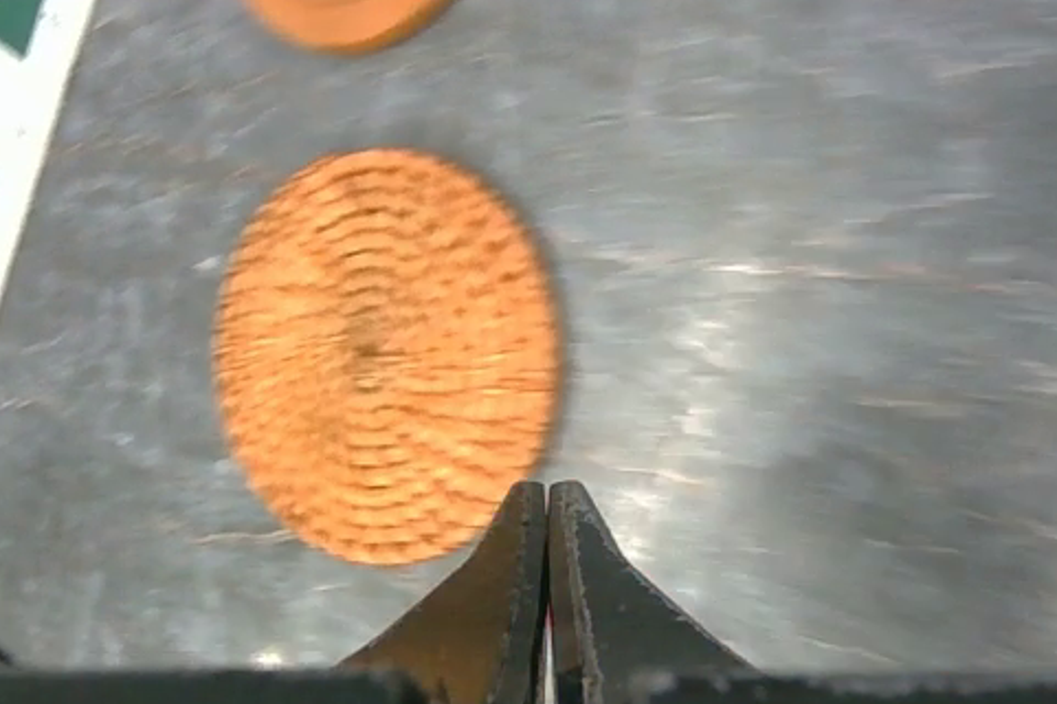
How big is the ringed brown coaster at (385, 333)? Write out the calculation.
True size: about 10.5 cm
Edges: (371, 150), (401, 563)
Size in the image = sqrt((401 - 371)^2 + (563 - 150)^2) = 414 px
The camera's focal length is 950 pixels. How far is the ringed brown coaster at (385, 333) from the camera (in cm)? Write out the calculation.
Depth = focal length * true size / size in the image = 950 * 10.5 / 414 = 24.1 cm
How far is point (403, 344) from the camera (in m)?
0.239
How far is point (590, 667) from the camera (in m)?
0.078
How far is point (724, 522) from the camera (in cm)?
20.9
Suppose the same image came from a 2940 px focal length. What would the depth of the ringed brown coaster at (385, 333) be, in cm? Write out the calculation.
Depth = focal length * true size / size in the image = 2940 * 10.5 / 414 = 74.6 cm
